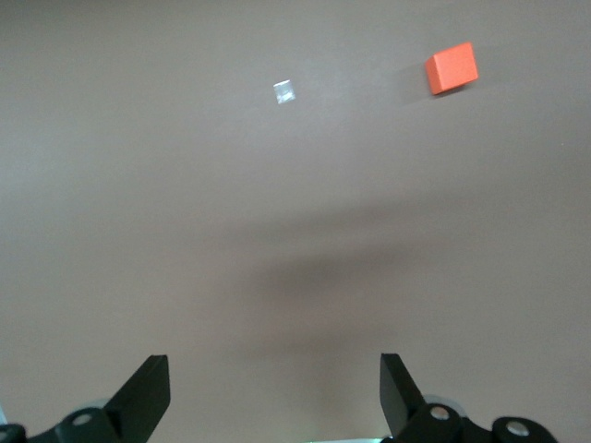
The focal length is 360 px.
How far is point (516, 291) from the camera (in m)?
0.58
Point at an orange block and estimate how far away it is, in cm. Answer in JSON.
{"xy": [450, 68], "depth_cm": 47.8}
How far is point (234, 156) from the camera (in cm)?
56.6
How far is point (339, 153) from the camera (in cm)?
55.3
